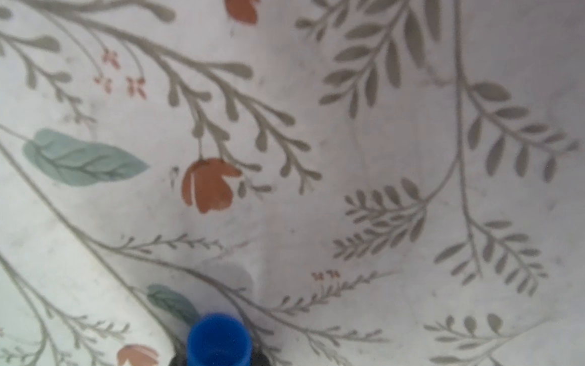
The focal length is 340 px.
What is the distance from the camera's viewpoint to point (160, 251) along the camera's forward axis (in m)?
0.07

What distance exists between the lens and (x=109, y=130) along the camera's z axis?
60 mm

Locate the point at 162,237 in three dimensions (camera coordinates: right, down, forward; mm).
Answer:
(-30, 12, 72)

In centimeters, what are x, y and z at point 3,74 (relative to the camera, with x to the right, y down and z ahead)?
(-5.2, -1.9, 5.2)

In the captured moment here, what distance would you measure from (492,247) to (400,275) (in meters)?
0.02

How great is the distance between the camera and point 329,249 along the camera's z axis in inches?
3.22

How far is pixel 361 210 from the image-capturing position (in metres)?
0.08

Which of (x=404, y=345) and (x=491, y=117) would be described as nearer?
(x=491, y=117)

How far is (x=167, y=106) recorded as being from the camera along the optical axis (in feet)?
0.20

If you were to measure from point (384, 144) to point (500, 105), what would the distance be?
21mm

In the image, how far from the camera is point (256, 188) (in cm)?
7.1

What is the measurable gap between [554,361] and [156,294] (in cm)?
11.2

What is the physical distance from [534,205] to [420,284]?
0.03 meters

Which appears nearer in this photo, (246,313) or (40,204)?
(40,204)

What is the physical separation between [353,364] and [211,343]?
0.143 ft

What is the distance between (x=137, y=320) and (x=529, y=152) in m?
0.10

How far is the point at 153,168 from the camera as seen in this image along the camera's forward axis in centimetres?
6.5

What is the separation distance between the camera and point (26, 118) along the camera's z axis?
5.6 centimetres

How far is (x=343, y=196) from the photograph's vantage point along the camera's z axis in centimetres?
7.6

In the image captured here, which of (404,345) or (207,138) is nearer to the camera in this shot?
(207,138)

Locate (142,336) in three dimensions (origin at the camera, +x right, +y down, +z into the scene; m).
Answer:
(-0.041, 0.039, 0.085)
